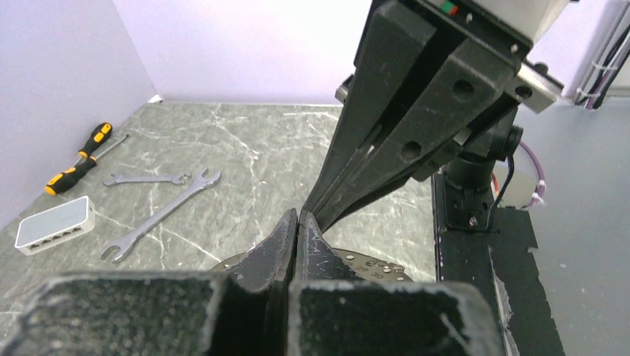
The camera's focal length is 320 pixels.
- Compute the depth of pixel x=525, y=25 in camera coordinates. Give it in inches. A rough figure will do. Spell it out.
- four inches
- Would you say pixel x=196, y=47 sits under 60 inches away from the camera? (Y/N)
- Y
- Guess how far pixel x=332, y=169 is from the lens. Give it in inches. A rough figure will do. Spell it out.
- six inches
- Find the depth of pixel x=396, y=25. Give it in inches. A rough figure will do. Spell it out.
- four inches
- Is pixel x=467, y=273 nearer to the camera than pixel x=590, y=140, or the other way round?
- pixel x=467, y=273
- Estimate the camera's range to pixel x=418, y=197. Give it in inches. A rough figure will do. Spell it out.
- twenty inches
